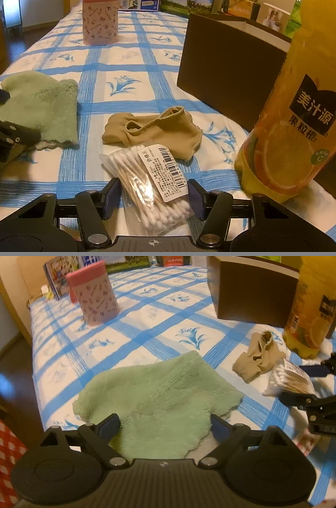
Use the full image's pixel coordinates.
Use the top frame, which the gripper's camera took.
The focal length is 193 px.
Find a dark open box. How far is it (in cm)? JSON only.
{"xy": [226, 70], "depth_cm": 21.6}
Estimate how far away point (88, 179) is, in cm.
16.4
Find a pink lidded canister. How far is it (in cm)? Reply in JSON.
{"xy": [100, 19], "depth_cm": 35.1}
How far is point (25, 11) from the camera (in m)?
1.895
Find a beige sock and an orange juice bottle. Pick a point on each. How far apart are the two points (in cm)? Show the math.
Beige sock: pixel (162, 129), depth ≈ 19.3 cm
Orange juice bottle: pixel (295, 114), depth ≈ 11.0 cm
Gap across the image ≈ 9.4 cm
Depth gap = 19.3 - 11.0 = 8.3 cm
Distance = √(gap across the image² + depth gap²) = √(9.4² + 8.3²) = 12.5 cm
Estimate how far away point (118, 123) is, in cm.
19.6
